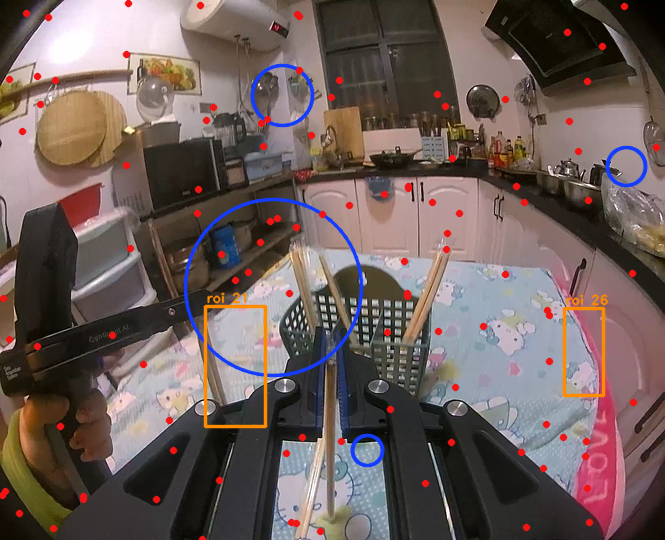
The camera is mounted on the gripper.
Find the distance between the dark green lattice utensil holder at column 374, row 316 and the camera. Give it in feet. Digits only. 1.1
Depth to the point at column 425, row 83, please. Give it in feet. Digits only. 5.3
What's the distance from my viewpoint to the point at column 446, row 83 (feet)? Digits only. 5.1
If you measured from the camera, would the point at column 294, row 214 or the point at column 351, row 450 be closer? point at column 351, row 450
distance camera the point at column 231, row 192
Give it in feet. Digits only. 3.8
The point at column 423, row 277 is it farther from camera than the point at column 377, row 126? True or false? false
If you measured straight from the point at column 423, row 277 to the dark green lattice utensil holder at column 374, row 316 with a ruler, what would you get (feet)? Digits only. 1.0
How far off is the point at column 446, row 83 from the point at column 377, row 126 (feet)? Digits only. 2.5
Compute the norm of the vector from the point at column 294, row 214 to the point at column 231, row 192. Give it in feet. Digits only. 2.3
